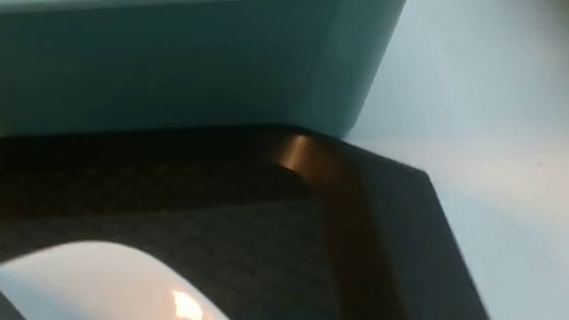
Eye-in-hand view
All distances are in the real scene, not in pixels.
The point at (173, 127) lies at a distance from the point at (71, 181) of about 5.4 cm.
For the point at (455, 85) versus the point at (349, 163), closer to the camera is the point at (349, 163).
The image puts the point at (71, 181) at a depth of 39.6 cm.
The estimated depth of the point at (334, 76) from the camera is 40.4 cm.
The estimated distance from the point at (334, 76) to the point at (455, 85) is 10.0 cm.
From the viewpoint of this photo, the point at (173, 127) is 41.4 cm away.
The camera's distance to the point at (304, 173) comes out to 40.0 cm.
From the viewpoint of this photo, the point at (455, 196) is 40.1 cm away.
